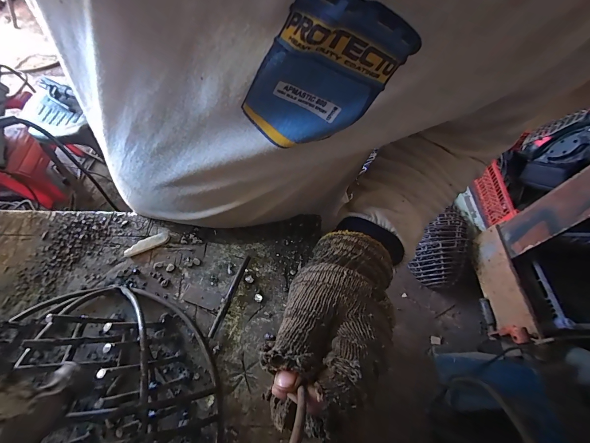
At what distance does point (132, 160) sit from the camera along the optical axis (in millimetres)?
246

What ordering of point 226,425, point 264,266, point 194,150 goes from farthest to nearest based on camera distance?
1. point 264,266
2. point 226,425
3. point 194,150

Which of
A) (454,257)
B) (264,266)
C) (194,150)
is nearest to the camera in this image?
(194,150)

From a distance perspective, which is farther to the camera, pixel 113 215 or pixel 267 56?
pixel 113 215

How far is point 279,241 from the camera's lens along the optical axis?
0.32 meters

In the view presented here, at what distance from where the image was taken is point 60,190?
1.37 meters

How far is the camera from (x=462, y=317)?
1156 millimetres

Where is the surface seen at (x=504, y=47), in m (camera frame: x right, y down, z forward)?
(0.113, -0.094, 0.158)

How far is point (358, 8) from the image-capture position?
0.447 ft

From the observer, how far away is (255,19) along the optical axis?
15.1 cm

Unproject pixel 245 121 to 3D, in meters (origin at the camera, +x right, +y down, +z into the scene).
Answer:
(-0.035, -0.070, 0.205)

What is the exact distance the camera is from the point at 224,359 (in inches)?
10.72

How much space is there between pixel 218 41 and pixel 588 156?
119.9 centimetres

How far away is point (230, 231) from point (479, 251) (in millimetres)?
1118

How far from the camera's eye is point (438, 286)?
3.891ft

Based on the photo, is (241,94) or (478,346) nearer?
(241,94)

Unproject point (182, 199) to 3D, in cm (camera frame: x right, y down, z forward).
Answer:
(-10.0, -2.0, 26.2)

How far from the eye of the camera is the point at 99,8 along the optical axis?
0.16m

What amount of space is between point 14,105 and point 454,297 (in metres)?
2.02

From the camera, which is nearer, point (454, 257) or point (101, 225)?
point (101, 225)

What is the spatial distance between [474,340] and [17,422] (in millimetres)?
1368

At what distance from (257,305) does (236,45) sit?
222 millimetres
